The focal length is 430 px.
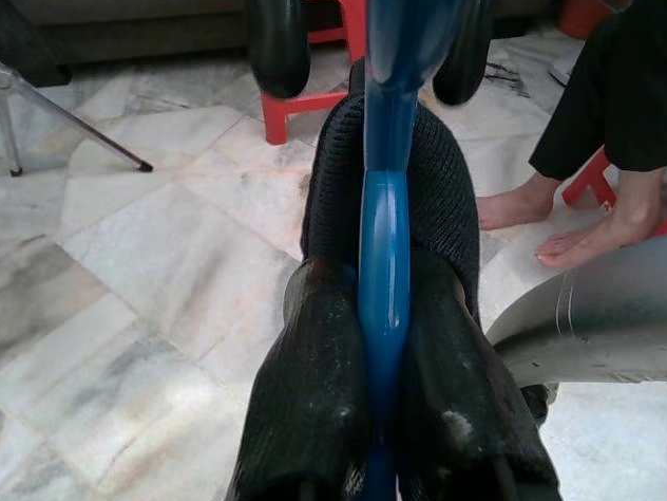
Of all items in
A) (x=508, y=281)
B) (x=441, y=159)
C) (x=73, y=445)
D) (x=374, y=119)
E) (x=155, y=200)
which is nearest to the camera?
(x=374, y=119)

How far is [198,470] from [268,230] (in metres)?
0.53

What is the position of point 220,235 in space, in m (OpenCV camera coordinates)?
(-0.273, -0.037, 1.029)

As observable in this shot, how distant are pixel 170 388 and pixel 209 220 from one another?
1.329 ft

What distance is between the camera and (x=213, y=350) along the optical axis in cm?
88.3

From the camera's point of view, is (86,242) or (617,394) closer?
(617,394)

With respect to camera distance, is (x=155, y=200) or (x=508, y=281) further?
(x=155, y=200)

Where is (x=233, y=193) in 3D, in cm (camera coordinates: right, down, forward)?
(-25.5, -14.5, 109.3)

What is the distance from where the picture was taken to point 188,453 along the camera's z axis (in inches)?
30.71

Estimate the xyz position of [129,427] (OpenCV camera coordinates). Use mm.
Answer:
(-387, 335, 809)

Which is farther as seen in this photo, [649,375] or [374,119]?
[649,375]

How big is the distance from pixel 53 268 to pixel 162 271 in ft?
0.89

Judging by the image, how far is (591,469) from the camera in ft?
2.47

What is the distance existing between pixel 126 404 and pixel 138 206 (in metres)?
0.49

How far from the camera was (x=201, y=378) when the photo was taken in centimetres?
85.2

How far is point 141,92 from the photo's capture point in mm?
1335

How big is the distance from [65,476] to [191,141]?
836 mm

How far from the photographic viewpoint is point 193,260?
1.00 m

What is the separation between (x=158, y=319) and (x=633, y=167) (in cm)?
95.8

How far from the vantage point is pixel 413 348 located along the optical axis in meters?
0.07

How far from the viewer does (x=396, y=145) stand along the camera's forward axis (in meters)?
0.07

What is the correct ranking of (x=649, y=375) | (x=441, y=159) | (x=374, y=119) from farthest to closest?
(x=649, y=375)
(x=441, y=159)
(x=374, y=119)

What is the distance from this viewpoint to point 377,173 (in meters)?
0.08
